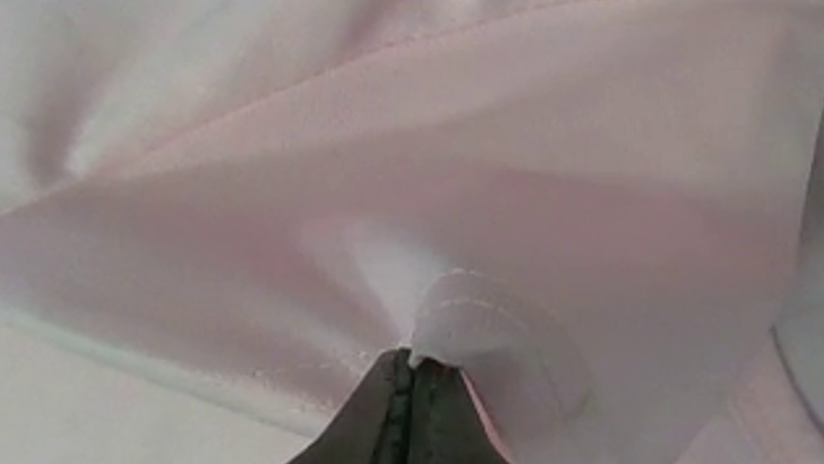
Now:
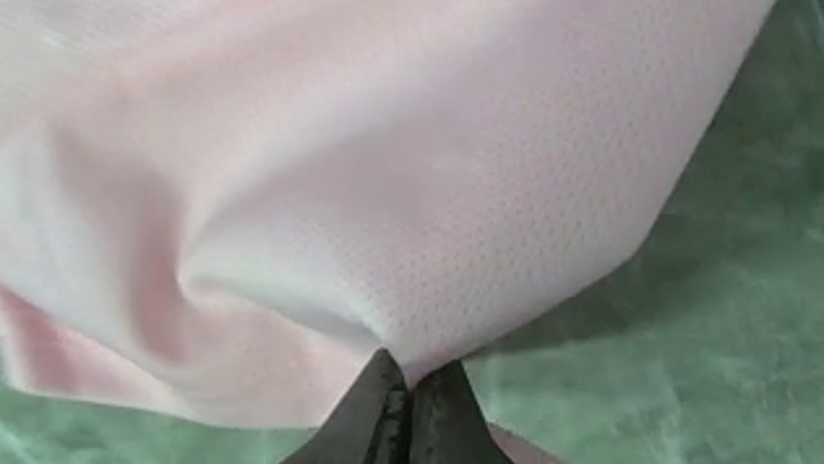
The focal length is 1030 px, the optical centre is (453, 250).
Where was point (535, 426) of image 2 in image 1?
out of view
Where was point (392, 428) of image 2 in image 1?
on the gripper
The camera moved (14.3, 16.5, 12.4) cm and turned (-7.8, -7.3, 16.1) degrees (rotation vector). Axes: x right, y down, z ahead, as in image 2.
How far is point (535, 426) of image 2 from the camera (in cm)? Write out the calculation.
Match in image 1: out of view, so can't triangulate
Estimated depth ≈ 20.1 cm
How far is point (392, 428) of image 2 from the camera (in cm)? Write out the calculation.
Match in image 1: it moves with the camera, so can't triangulate
Estimated depth ≈ 11.1 cm
